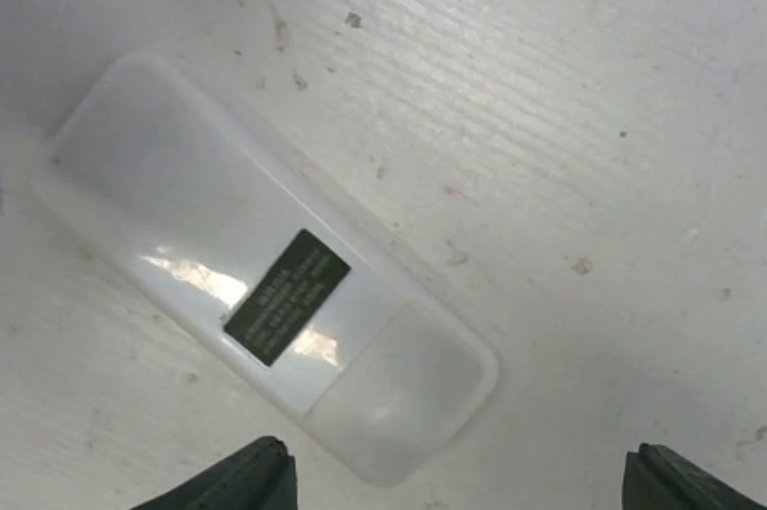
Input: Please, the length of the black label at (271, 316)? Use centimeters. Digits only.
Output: 3.6
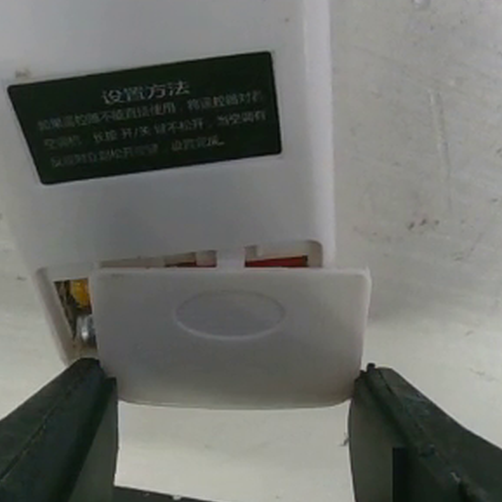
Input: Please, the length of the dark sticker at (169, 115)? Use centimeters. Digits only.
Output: 3.7
